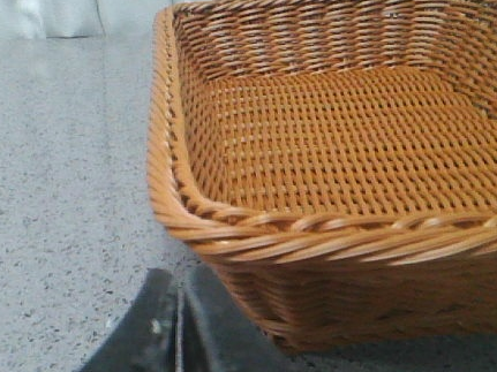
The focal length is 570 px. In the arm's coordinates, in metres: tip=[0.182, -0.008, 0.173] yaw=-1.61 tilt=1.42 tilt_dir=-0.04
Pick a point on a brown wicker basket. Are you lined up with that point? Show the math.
Brown wicker basket: at (345, 153)
Spot straight below the gripper: below the picture
Offset right in the picture ≈ 0.098 m
Offset up in the picture ≈ 0.199 m
Picture right, in the arm's axes = (cos(yaw), sin(yaw)) = (cos(-1.61), sin(-1.61)) = (-0.039, -0.999)
Picture up, in the arm's axes = (-sin(yaw), cos(yaw)) = (0.999, -0.039)
Move = offset right × picture right + offset up × picture up = 0.098 × (-0.039, -0.999) + 0.199 × (0.999, -0.039) = (0.195, -0.106) m
New position = tip + move = (0.182, -0.008) + (0.195, -0.106) = (0.377, -0.114) m
Length of the move = √(0.195² + (-0.106)²) = 0.222 m
Lined up (within 0.02 m)? 0.222 ≥ 0.02, so no
